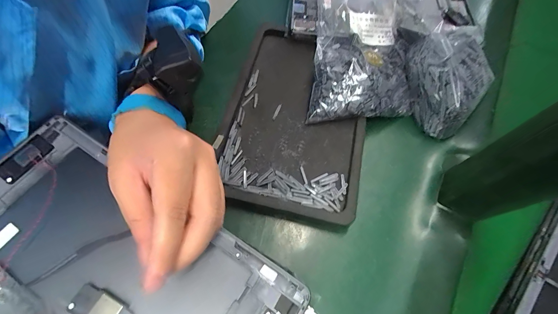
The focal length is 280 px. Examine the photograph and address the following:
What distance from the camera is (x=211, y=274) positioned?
0.646 feet

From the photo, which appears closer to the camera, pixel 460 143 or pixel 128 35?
pixel 128 35

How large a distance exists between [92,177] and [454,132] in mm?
365

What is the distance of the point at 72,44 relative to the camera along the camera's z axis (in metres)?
0.21

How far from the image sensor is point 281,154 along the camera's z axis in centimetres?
30.4

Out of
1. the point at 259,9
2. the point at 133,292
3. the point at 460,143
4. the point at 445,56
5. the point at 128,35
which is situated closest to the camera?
the point at 133,292

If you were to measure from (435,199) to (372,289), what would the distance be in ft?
0.38

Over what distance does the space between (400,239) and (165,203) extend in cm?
22.4

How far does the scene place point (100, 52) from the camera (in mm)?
228

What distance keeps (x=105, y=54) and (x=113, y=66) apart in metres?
0.01

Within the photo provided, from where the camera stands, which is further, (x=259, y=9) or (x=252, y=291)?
(x=259, y=9)

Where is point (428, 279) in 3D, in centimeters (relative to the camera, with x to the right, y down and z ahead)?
(13.6, 11.1, 25.5)

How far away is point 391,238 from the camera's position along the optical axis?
275 millimetres

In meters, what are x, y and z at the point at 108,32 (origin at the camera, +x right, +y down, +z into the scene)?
(-0.137, -0.100, 0.224)

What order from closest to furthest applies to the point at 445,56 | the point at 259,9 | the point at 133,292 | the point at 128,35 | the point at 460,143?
the point at 133,292 → the point at 128,35 → the point at 445,56 → the point at 460,143 → the point at 259,9

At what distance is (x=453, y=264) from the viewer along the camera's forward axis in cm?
26.1

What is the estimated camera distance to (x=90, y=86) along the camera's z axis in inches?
9.60

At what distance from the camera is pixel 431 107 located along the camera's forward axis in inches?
12.31

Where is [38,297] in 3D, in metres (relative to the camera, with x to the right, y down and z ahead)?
(-0.159, 0.093, 0.185)

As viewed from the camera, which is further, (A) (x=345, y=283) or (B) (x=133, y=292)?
(A) (x=345, y=283)

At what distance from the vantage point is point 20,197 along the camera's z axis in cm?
21.3

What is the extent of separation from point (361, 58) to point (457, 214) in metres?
0.19

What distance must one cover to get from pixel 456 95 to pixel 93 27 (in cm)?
35.2
